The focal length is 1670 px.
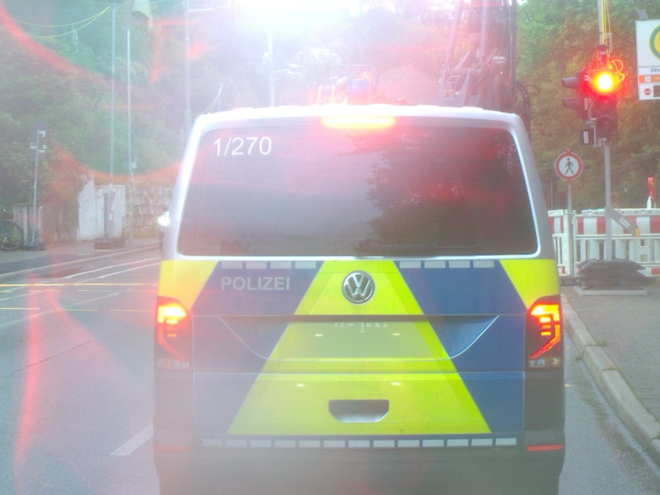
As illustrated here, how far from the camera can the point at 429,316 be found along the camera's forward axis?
700 cm

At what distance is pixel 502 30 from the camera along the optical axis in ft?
189

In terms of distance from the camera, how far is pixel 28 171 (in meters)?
42.5

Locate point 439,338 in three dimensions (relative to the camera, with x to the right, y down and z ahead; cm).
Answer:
(46, 38, 702)

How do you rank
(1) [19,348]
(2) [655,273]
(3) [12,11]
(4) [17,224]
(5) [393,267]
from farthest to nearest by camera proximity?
(3) [12,11] > (4) [17,224] > (2) [655,273] > (1) [19,348] > (5) [393,267]

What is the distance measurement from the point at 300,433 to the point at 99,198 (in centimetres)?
4079

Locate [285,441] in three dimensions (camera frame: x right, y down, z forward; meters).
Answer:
(-0.18, 0.81, 7.02)

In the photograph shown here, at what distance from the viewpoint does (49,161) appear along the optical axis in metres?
43.1

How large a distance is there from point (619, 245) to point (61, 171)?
23378 millimetres

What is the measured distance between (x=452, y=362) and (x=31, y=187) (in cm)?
3828

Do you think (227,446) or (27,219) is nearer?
(227,446)

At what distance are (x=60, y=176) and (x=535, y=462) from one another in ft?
121

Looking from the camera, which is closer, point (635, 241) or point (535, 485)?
point (535, 485)

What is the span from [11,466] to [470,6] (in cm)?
4905

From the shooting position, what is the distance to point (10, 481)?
9026 mm

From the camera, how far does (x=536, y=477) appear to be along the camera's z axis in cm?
698

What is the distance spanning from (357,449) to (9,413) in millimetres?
5407

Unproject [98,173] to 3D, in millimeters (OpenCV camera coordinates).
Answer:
(-6451, -2068, 46603)

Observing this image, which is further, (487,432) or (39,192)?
(39,192)

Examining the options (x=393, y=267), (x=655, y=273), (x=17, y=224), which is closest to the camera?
(x=393, y=267)

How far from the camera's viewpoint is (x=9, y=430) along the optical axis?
11.1 meters

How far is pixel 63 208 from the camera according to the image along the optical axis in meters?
43.3

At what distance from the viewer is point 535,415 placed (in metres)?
7.03
